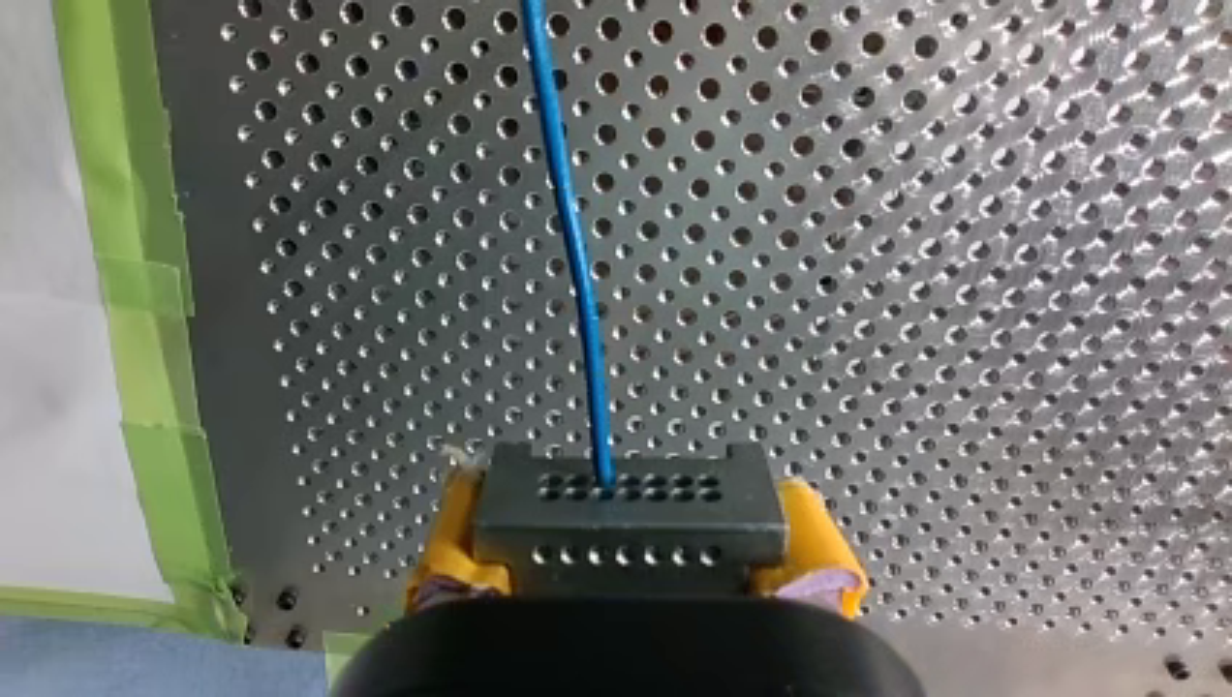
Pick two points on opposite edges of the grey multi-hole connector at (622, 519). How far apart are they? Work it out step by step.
True span ≈ 4.4 cm
Endpoints: (475, 519), (783, 519)
Span in pixels = 783 − 475 = 308 px
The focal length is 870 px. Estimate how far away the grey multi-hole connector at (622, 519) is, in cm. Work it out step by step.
Distance = focal length × true span ÷ span in pixels = 870 × 4.4 ÷ 308 = 12.4 cm
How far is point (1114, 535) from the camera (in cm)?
44.3
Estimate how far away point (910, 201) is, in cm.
36.4
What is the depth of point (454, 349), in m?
0.412
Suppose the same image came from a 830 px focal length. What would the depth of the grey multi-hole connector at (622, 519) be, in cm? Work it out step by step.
Distance = focal length × true span ÷ span in pixels = 830 × 4.4 ÷ 308 = 11.9 cm
